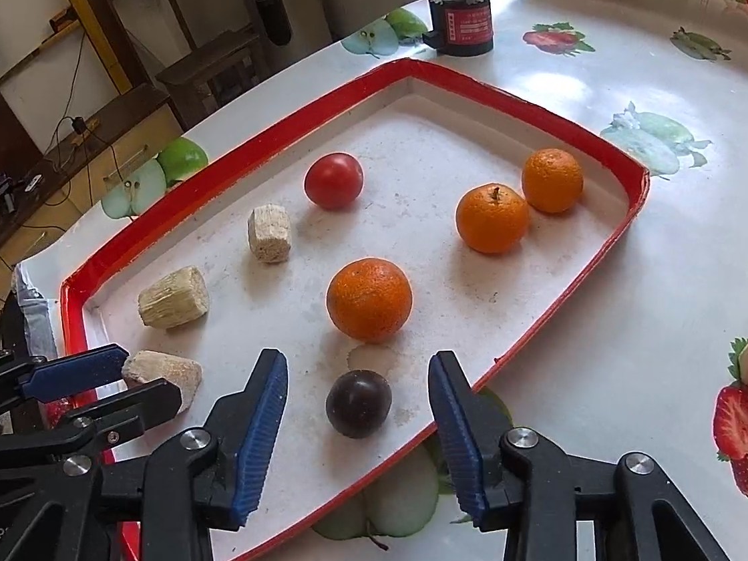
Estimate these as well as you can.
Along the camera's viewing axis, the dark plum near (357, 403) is 14.6cm out.
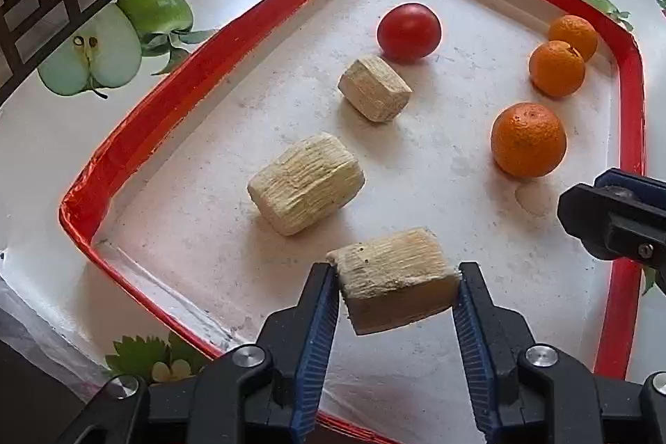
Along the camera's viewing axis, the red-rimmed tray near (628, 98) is 24.7cm out.
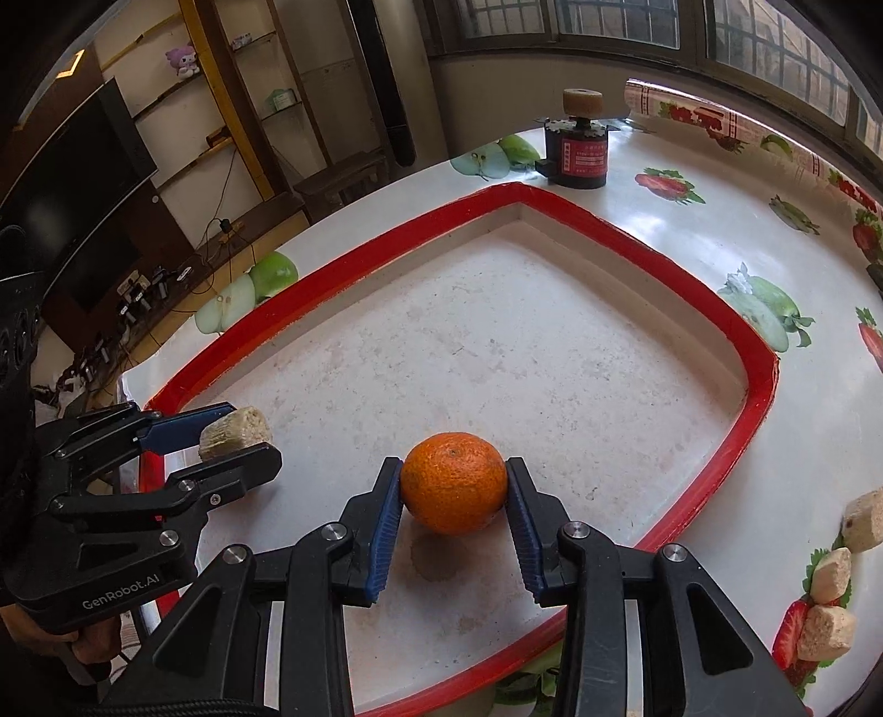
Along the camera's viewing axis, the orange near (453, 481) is 10.1cm out.
